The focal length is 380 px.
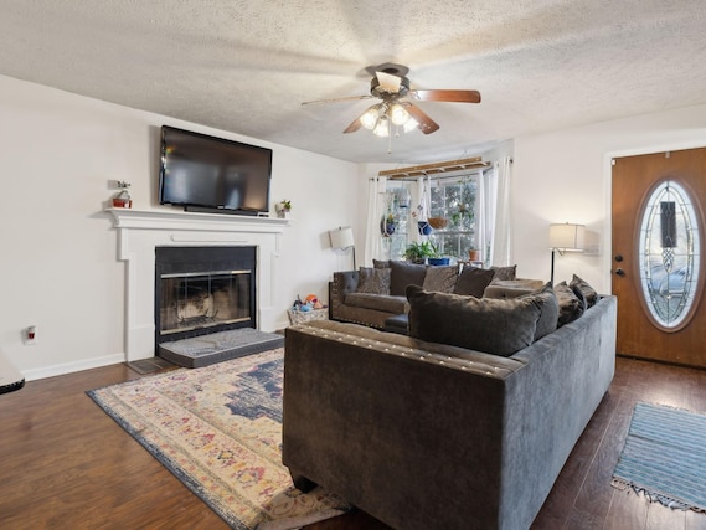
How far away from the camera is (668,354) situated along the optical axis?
12.1 feet

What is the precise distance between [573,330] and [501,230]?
3.27 metres

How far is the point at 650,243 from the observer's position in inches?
149

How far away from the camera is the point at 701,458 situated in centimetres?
202

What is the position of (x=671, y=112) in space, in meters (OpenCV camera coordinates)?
(3.04, -1.45, 3.59)

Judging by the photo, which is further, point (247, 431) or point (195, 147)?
point (195, 147)

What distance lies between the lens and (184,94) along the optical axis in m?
3.41

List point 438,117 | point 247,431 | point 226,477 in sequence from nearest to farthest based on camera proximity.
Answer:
point 226,477
point 247,431
point 438,117

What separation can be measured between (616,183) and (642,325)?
149 centimetres

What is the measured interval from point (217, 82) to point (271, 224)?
2.00 metres

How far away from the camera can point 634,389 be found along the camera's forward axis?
3.06 m

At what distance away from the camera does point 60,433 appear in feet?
7.63

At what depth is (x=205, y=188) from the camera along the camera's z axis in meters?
4.19

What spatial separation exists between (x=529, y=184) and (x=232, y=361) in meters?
3.85

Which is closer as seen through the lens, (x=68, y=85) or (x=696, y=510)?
(x=696, y=510)

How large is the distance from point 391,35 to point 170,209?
288 cm

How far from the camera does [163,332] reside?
161 inches

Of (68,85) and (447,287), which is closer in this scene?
(68,85)

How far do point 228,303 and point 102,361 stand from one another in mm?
1425

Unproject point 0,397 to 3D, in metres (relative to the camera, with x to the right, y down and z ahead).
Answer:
(-2.53, 0.95, 2.83)

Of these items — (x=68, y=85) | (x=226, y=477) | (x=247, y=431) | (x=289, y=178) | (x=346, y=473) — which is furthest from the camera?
(x=289, y=178)

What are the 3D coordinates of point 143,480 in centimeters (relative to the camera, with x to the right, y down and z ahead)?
(-100, 104, 187)

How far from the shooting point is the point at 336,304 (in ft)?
16.8
